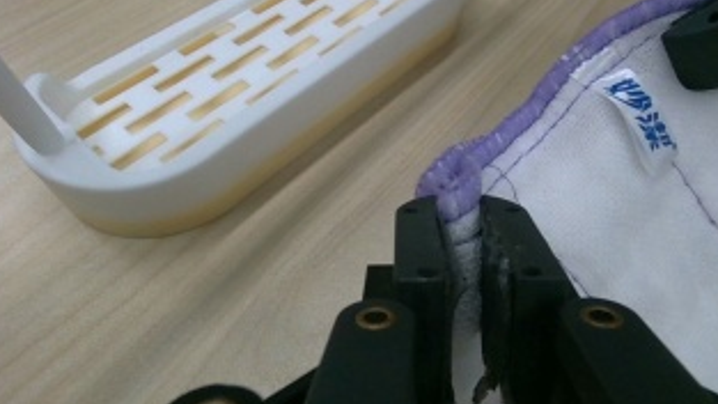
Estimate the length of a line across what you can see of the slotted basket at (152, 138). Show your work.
Physical span ≈ 13.3 cm
Edge pixels: (15, 129), (438, 44)
Span in pixels = √((438 - 15)² + (129 - 44)²) = 431 px
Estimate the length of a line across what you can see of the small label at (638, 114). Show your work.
Physical span ≈ 2.6 cm
Edge pixels: (613, 74), (668, 164)
Span in pixels = √((668 - 613)² + (164 - 74)²) = 105 px
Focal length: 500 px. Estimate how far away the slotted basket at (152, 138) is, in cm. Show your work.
Depth = focal length · physical span / span in pixels = 500 · 13.3 / 431 = 15.4 cm
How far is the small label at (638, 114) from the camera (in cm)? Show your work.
Depth = focal length · physical span / span in pixels = 500 · 2.6 / 105 = 12.4 cm
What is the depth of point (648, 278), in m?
0.110
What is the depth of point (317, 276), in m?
0.138
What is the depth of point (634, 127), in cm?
11.5
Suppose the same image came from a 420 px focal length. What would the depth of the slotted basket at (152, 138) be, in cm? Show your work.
Depth = focal length · physical span / span in pixels = 420 · 13.3 / 431 = 13.0 cm
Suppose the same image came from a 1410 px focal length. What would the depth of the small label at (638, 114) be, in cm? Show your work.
Depth = focal length · physical span / span in pixels = 1410 · 2.6 / 105 = 34.9 cm
